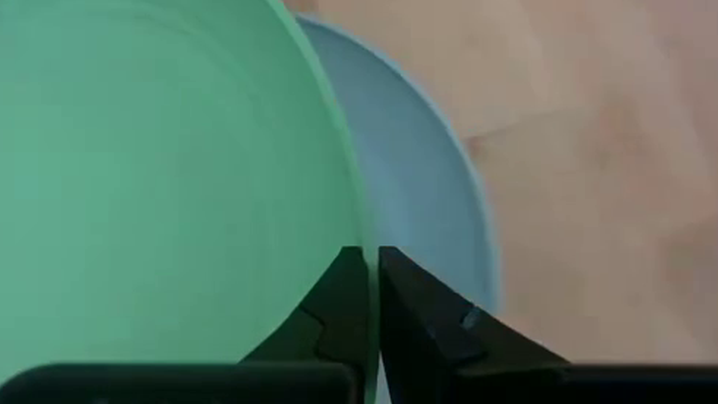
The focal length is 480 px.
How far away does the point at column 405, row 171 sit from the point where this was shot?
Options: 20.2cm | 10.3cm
20.2cm
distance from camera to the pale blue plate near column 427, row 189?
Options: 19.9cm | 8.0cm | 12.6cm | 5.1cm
19.9cm
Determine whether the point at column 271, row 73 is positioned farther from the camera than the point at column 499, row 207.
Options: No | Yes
No
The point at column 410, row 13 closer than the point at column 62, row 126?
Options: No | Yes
No
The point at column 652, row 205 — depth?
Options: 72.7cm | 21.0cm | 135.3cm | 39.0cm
21.0cm
